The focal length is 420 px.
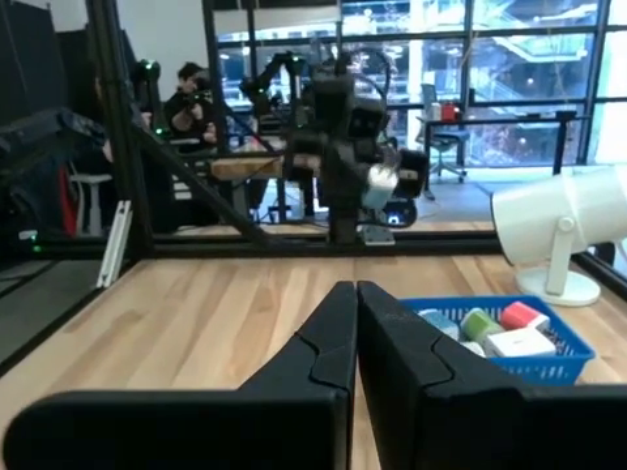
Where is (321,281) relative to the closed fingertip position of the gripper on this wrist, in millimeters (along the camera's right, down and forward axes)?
(0, 52, 529)

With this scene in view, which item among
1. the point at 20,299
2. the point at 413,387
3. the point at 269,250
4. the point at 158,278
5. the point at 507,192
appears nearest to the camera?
the point at 413,387

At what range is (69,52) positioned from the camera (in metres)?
3.205

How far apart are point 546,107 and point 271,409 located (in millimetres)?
4635

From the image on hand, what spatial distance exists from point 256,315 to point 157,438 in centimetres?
52.6

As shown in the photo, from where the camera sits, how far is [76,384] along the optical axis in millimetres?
431

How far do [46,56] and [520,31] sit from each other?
388.4 cm

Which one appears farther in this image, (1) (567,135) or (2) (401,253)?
(1) (567,135)

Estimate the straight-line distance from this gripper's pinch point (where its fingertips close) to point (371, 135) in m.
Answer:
0.459

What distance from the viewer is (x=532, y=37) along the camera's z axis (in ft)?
12.421

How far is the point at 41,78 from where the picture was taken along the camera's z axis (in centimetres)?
284.0

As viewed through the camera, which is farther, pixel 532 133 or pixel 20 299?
pixel 532 133

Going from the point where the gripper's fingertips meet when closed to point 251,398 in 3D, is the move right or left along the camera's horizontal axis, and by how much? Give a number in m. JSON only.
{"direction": "left", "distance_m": 0.018}

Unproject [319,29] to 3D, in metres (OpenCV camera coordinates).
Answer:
(0.056, -1.906, 3.904)

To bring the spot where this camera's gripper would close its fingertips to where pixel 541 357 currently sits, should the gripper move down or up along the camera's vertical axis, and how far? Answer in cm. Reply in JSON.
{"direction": "down", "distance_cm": 8.6}

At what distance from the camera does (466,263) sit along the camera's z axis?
2.236 feet

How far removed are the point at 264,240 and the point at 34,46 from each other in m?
3.004

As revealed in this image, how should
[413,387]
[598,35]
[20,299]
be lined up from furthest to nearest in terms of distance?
[598,35]
[20,299]
[413,387]

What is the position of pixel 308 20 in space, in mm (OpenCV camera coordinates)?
(-40, -1976, 3876)

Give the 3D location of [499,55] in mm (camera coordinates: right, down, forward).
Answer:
(1727, -1665, 3866)

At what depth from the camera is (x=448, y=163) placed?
4162mm

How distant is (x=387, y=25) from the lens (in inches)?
153.92

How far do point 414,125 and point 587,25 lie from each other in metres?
1.723

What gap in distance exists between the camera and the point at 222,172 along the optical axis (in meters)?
1.769

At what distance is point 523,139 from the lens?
402.3 centimetres

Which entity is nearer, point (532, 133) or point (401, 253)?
point (401, 253)

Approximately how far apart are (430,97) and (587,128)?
1506 mm
